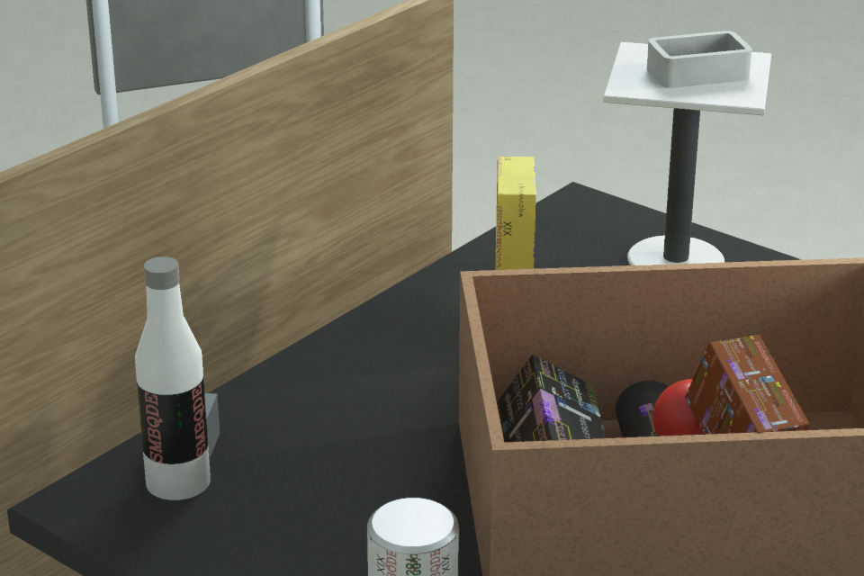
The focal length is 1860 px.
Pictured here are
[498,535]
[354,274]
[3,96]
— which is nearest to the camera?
[498,535]

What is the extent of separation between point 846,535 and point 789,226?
2.725 metres

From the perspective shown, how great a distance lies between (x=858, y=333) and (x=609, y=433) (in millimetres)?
259

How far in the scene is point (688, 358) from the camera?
1808mm

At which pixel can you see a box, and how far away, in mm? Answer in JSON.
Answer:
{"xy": [742, 391], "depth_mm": 1541}

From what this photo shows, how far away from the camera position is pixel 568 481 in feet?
4.964

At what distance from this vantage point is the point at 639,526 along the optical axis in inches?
60.64

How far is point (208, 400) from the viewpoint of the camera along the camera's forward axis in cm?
178.8

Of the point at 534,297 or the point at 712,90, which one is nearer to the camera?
the point at 534,297

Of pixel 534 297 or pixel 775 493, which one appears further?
pixel 534 297

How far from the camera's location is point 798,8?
5.436 metres

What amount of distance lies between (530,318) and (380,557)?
362 mm

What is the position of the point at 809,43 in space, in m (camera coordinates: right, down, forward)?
(1.052, -0.681, 5.196)

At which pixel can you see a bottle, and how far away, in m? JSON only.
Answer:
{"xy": [171, 391], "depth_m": 1.665}

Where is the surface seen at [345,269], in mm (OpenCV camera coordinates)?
(-109, -23, 2339)

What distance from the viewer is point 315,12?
10.971 feet

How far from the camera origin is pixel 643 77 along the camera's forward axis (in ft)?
6.577

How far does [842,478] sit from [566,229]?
72.6 cm

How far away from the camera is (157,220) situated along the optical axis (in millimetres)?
2041
